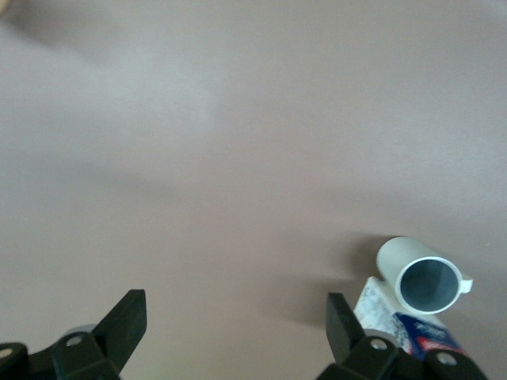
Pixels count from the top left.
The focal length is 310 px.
### Do we move right or left to line up with the cup at 426,283?
right

### how far is the cup at 426,283 in front of gripper along the direction its pointing
[cm] Digits only.
28.9

